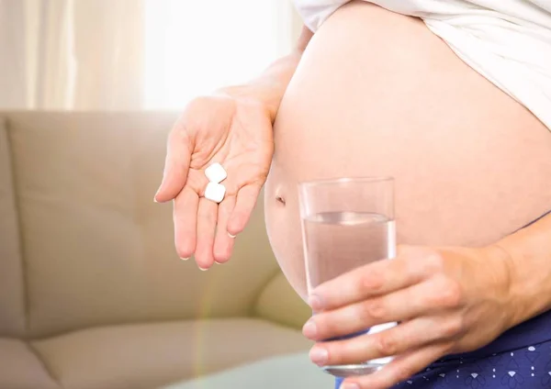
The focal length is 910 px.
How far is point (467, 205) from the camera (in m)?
0.70
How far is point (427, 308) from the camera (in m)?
0.60
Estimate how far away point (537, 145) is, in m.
0.69
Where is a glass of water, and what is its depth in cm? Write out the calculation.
Position in the image: (346, 238)
Edges: (344, 179), (352, 373)
Apparent size = √((352 − 344)² + (373 − 179)²) = 194 px
Actual size ≈ 13.5 cm
Depth = focal length × actual size / apparent size = 910 × 13.5 / 194 = 63.3 cm
